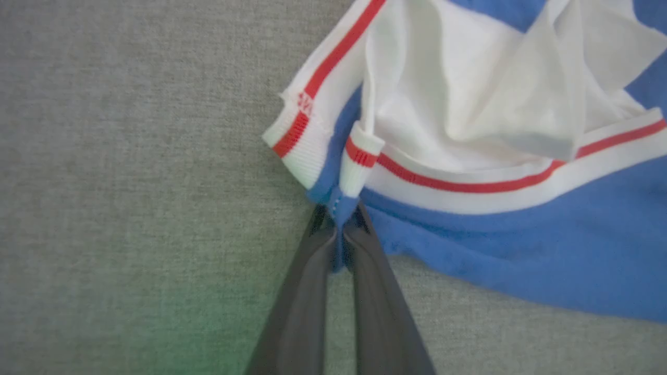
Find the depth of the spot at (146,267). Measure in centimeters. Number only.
8.5

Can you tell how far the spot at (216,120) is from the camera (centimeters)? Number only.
9.3

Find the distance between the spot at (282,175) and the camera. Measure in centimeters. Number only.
9.4

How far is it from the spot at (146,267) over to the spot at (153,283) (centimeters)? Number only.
0.6

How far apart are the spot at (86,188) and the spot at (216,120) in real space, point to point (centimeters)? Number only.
4.9

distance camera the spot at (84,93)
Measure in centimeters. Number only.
8.9

